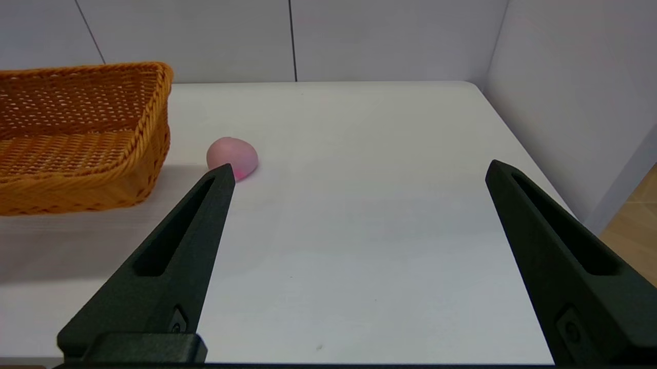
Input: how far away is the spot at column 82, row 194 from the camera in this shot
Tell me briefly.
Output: The spot at column 82, row 194 is at a depth of 0.288 m.
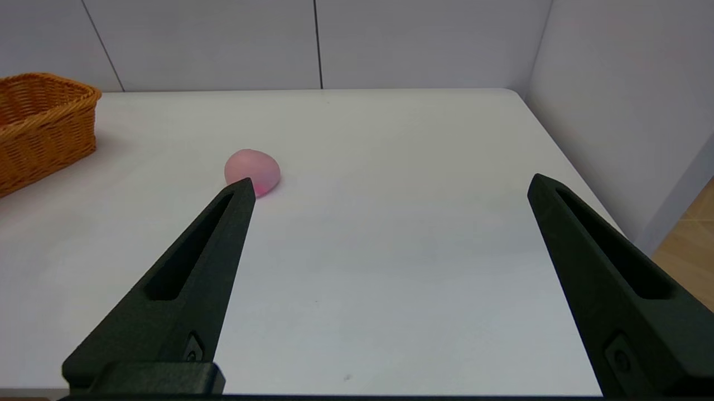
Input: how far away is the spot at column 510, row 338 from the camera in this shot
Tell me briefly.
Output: The spot at column 510, row 338 is at a depth of 0.284 m.
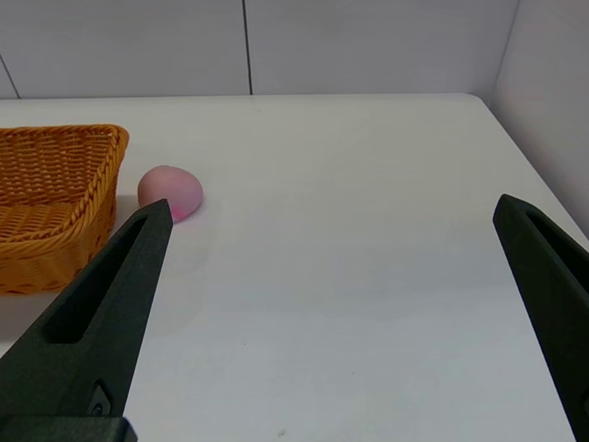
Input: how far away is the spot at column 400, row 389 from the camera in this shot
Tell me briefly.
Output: The spot at column 400, row 389 is at a depth of 0.284 m.
